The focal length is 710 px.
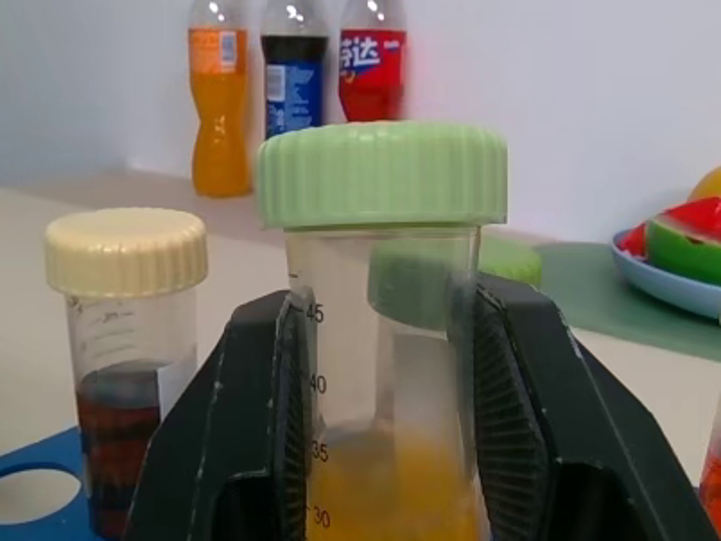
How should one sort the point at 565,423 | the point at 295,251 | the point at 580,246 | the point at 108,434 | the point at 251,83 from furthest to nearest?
1. the point at 251,83
2. the point at 580,246
3. the point at 108,434
4. the point at 295,251
5. the point at 565,423

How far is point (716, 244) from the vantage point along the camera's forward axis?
17.16 inches

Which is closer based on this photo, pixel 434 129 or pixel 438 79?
pixel 434 129

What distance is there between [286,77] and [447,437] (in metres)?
0.657

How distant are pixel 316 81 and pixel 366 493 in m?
0.663

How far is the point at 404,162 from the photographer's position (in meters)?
0.085

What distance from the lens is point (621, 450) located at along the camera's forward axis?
0.067 m

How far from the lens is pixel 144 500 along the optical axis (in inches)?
2.54

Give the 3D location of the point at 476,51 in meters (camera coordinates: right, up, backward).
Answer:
(0.105, 0.200, -0.662)

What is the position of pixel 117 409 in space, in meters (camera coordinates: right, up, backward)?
(-0.053, -0.030, -0.150)

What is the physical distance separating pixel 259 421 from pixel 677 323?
1.455ft

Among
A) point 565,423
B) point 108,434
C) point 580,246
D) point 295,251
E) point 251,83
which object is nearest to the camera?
point 565,423

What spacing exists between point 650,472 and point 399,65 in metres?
0.643

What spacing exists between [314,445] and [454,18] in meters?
0.627

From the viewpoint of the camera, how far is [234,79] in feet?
2.479

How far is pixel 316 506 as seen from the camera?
0.101 m

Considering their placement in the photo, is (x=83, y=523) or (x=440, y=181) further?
(x=83, y=523)

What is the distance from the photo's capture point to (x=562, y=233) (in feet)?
2.161

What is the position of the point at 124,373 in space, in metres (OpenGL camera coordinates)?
(-0.050, -0.022, -0.147)

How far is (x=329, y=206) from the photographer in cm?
8.7

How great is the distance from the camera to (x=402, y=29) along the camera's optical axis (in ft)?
2.219

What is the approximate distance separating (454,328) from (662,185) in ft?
1.872

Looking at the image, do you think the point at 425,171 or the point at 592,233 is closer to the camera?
the point at 425,171
